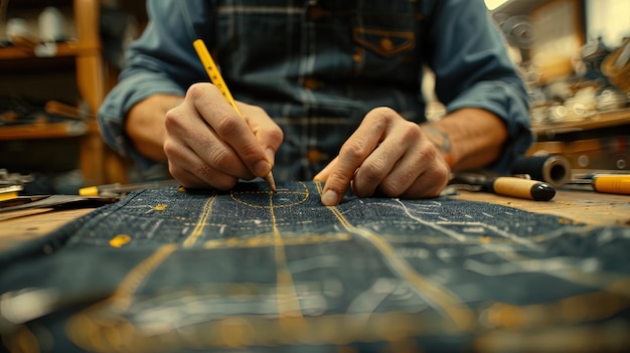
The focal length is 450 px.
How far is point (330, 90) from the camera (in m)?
0.59
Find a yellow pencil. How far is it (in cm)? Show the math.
Pixel: (222, 90)
Opposite edges: (196, 41), (275, 190)
Size in the image = √((275 - 196)² + (190 - 41)²) = 169 px
Actual size ≈ 16.2 cm
Distance from the camera = focal length · actual size / size in the image = 450 · 16.2 / 169 = 43.1 cm
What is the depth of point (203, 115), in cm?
36.7
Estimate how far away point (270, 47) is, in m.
0.58
